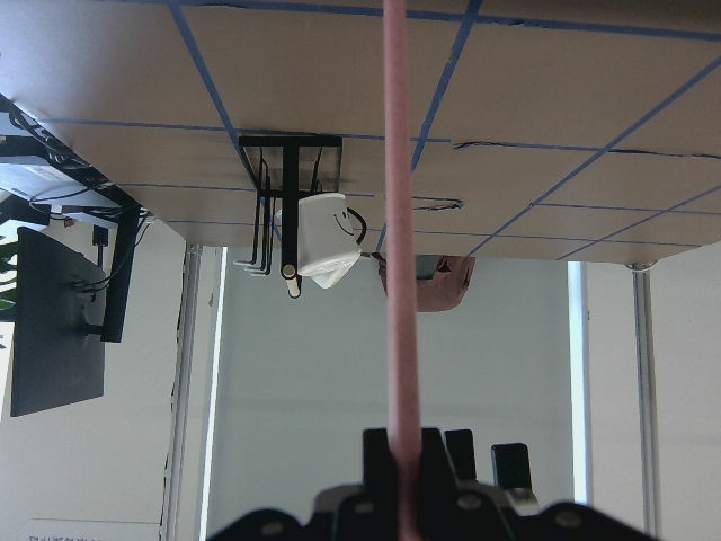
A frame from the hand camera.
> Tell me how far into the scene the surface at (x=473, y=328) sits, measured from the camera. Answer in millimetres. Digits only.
2463
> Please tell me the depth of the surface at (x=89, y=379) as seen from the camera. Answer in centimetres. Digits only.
112.6
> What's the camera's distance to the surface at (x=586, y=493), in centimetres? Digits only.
232.1
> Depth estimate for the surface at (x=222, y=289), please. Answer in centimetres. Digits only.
248.1
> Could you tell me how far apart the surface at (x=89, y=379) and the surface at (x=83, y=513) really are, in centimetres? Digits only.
150.6
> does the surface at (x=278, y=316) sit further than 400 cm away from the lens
No.
